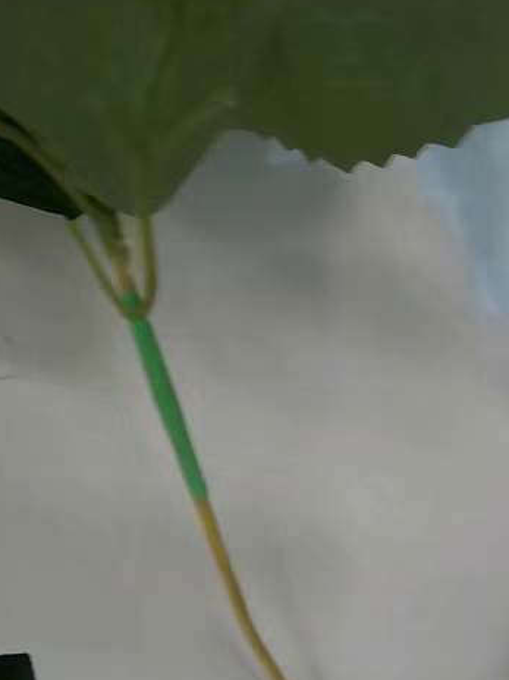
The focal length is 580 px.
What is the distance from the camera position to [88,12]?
7.8 cm

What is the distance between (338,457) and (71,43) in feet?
0.38

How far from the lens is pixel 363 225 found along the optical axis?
15.0 centimetres

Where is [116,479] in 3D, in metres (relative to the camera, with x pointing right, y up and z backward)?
(-0.041, -0.042, -0.172)

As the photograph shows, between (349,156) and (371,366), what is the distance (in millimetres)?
71

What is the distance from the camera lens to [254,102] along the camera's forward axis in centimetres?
9.9

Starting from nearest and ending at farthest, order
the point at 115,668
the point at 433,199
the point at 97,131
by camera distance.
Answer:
the point at 97,131
the point at 433,199
the point at 115,668

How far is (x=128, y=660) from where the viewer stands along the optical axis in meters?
0.18

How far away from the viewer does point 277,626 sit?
16.9 centimetres

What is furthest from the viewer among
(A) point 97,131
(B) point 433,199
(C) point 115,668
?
(C) point 115,668

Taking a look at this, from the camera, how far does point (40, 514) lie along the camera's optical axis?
0.18m

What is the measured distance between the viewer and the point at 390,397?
15.4 cm

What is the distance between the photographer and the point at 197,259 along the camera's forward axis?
0.522ft

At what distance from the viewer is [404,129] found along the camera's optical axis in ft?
0.29

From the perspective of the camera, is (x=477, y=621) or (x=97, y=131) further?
(x=477, y=621)

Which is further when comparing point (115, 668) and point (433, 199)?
point (115, 668)

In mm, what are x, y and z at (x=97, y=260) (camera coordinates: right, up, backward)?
(-44, 22, -164)

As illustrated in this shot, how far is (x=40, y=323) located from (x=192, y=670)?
118 millimetres

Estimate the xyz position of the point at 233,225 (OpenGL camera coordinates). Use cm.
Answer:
(-0.5, 3.0, -15.6)

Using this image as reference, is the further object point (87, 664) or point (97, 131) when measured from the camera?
point (87, 664)

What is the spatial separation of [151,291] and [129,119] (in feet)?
0.24
